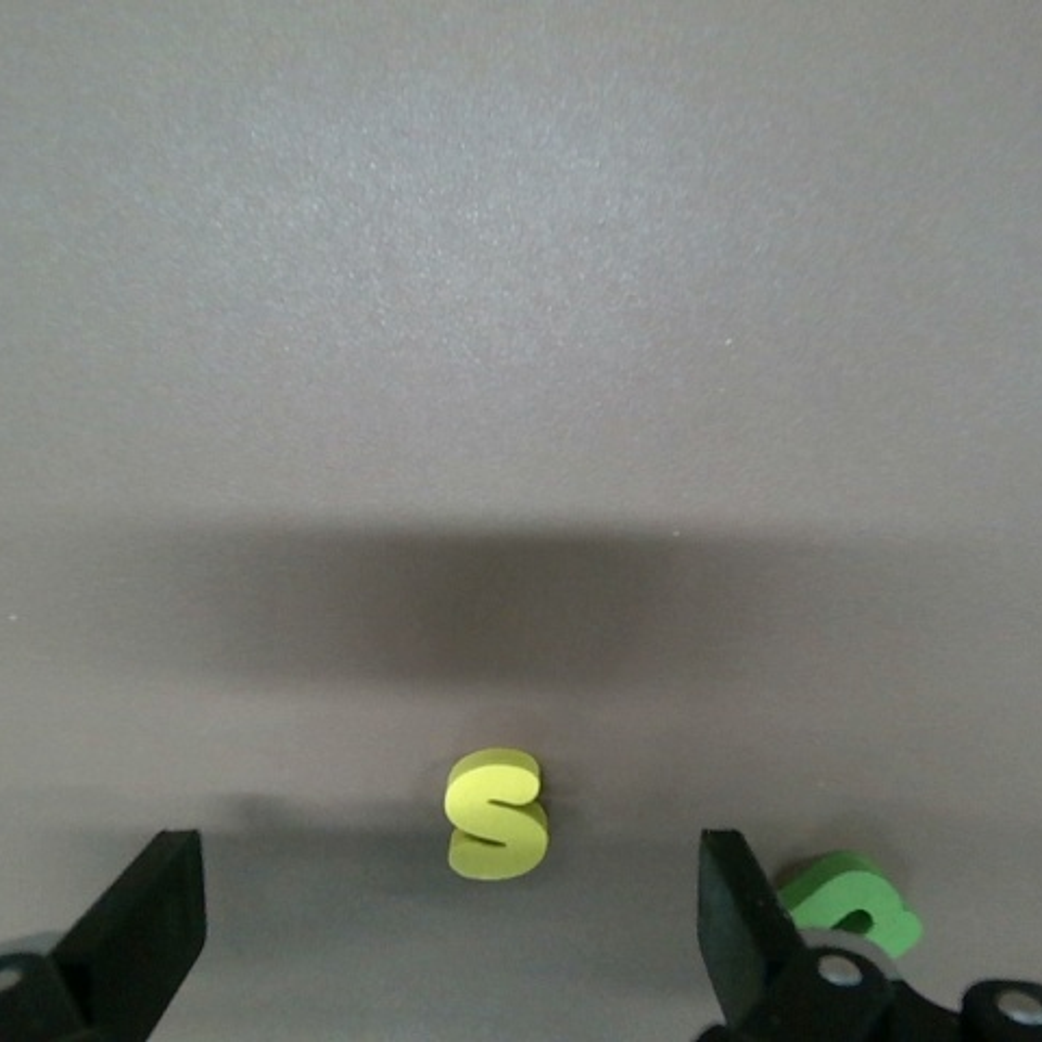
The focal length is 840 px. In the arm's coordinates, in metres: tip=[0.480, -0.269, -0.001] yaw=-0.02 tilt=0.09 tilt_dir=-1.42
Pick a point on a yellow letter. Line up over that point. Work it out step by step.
Yellow letter: at (491, 786)
Going straight down, the gripper lands at: (453, 845)
Gap right in the picture ≈ 0.008 m
Gap up in the picture ≈ 0.012 m
Picture right, in the arm's axes = (cos(yaw), sin(yaw)) = (cos(-0.02), sin(-0.02)) = (1.000, -0.020)
Picture up, in the arm's axes = (-sin(yaw), cos(yaw)) = (0.020, 1.000)
Move = gap right × picture right + gap up × picture up = 0.008 × (1.000, -0.020) + 0.012 × (0.020, 1.000) = (0.008, 0.012) m
Target = tip + move = (0.480, -0.269) + (0.008, 0.012) = (0.488, -0.257) m
Distance to move = √(0.008² + 0.012²) = 0.014 m
Lined up to begin with (within 0.02 m)? 0.014 < 0.02, so yes
